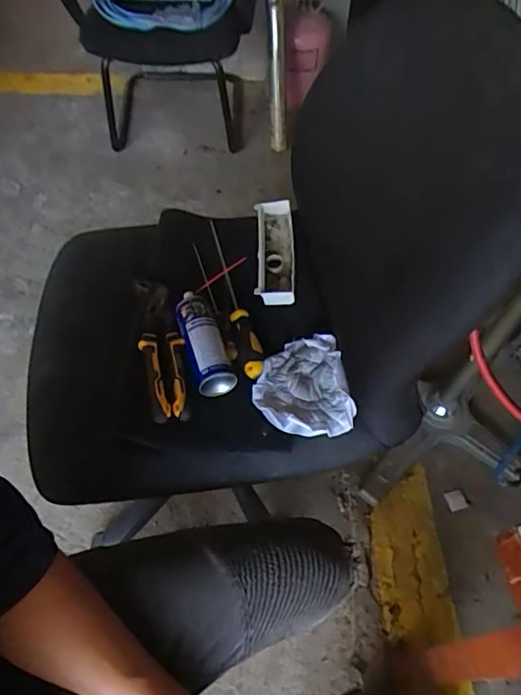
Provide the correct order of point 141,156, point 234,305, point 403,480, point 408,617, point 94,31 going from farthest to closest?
point 141,156 > point 94,31 > point 403,480 > point 408,617 > point 234,305

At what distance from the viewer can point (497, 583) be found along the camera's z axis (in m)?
1.048

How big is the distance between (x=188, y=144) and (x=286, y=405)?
55.80 inches

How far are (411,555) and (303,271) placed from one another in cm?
68.7

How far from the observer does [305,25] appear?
170.4cm

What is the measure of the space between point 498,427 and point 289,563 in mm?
860

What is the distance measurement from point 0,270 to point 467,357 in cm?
130.6

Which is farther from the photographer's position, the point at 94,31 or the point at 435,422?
the point at 94,31

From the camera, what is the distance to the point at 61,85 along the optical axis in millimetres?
2071

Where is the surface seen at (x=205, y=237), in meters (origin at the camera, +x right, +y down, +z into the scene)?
(-0.090, -0.182, 0.830)

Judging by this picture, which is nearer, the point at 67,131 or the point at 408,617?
the point at 408,617

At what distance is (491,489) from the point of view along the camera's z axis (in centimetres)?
114.9

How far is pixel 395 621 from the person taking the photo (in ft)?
3.291

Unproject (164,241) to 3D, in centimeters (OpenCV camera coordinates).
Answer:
(-15.7, -17.3, 82.3)

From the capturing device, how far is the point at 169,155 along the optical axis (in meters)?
1.772

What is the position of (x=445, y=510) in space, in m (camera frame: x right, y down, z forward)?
(0.422, 0.371, 1.141)

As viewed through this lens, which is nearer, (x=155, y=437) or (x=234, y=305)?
(x=155, y=437)

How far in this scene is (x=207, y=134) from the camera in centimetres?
177.7

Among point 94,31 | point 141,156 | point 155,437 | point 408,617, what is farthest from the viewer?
point 141,156

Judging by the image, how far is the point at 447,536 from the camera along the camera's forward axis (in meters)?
1.112

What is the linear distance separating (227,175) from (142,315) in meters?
1.165

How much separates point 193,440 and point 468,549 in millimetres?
773

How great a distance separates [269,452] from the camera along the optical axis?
0.640m
